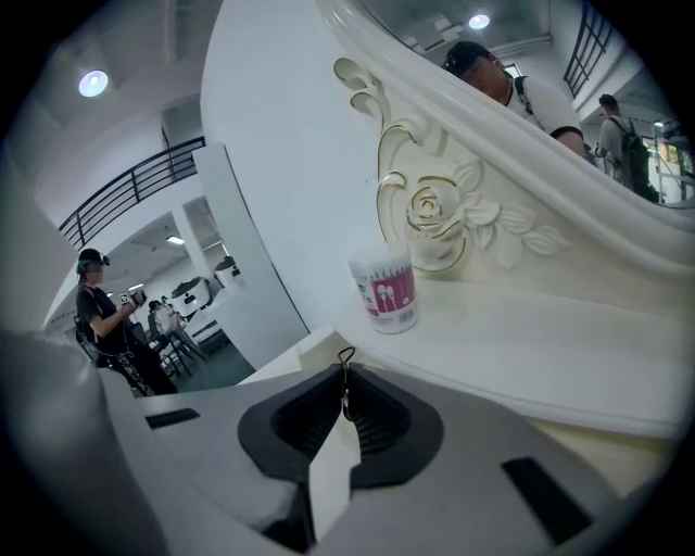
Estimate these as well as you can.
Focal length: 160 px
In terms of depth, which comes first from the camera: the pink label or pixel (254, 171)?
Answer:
the pink label
